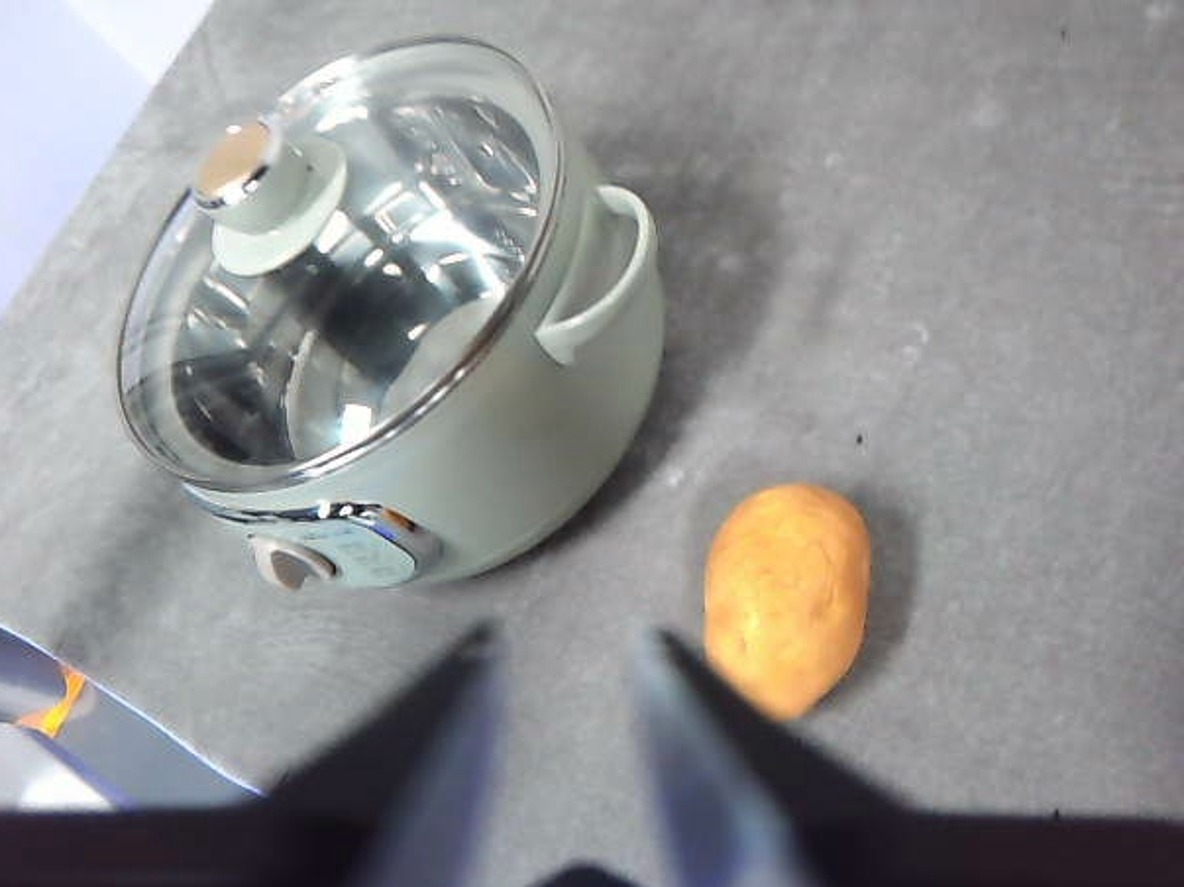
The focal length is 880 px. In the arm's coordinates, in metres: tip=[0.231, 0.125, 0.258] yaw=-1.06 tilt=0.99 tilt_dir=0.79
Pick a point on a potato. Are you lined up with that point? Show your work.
Potato: at (786, 597)
Where the gripper would land if it went straight down: (829, 872)
Error right in the image ≈ 0.008 m (measured in the arm's xy plane; from this camera angle, the point appears left of the landing spot)
Error up in the image ≈ 0.082 m
Image right, in the arm's axes = (cos(yaw), sin(yaw)) = (cos(-1.06), sin(-1.06)) = (0.489, -0.872)
Image up, in the arm's axes = (-sin(yaw), cos(yaw)) = (0.872, 0.489)
Move = error right · image right + error up · image up = 0.008 · (0.489, -0.872) + 0.082 · (0.872, 0.489) = (0.075, 0.033) m
New position = tip + move = (0.231, 0.125) + (0.075, 0.033) = (0.306, 0.158) m
Length of the move = √(0.075² + 0.033²) = 0.082 m
Lined up (within 0.02 m)? 0.082 ≥ 0.02, so no
